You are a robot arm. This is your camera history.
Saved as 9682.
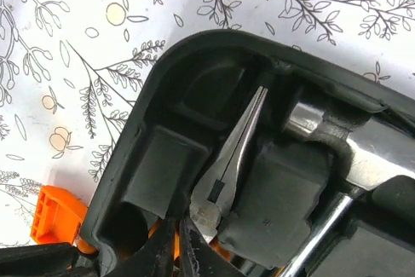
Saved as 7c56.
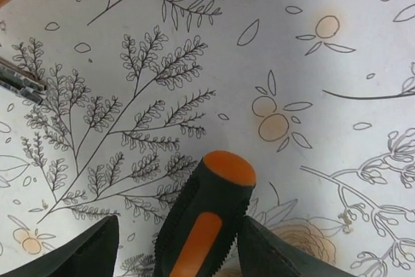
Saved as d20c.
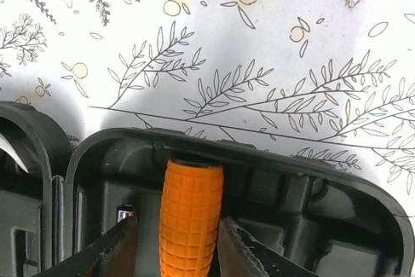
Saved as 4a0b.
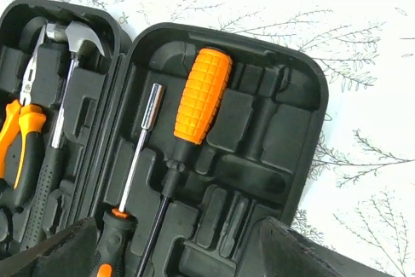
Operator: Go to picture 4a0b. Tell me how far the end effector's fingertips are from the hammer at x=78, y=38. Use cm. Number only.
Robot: 20.4
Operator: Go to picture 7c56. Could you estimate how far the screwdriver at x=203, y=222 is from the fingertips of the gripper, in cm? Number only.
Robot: 2.2
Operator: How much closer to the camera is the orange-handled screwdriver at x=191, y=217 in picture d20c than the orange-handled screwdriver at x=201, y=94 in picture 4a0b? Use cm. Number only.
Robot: 8.5
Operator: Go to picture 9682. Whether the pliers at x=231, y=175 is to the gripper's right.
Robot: yes
